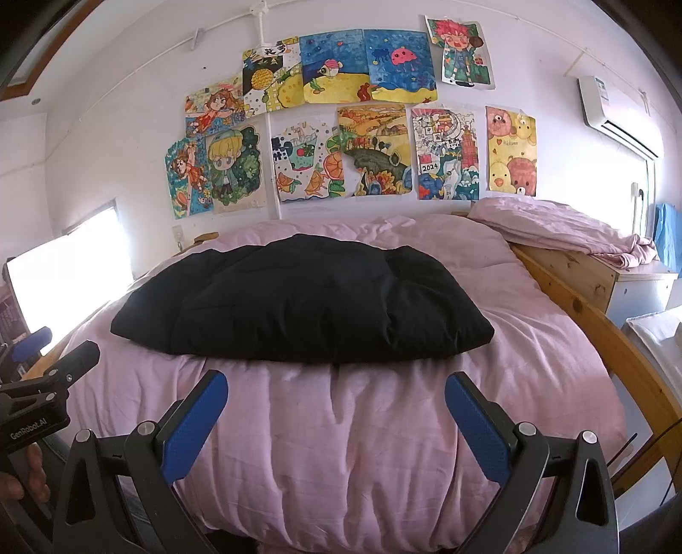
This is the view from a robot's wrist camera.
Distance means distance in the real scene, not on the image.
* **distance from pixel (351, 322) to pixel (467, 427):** 19.6 cm
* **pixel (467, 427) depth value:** 8.5 cm
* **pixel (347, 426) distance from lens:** 23.0 cm
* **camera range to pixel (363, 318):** 27.7 cm
